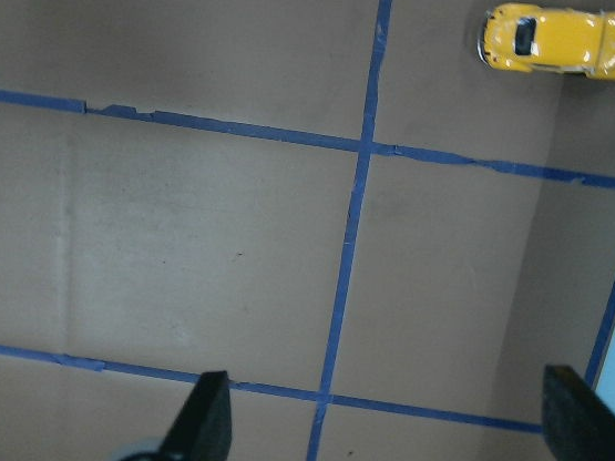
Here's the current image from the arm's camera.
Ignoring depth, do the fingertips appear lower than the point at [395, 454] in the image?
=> No.
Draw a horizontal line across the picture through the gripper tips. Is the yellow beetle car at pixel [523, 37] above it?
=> Yes.
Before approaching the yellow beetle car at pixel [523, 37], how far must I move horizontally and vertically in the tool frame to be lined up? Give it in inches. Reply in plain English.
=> The sideways and vertical offset from the gripper's axis to the yellow beetle car at pixel [523, 37] is 4.6 in to the right and 5.8 in up.
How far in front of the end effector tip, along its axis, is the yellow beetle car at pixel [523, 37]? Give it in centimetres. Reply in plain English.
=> The approach-axis offset between the TCP and the yellow beetle car at pixel [523, 37] is 23.3 cm.
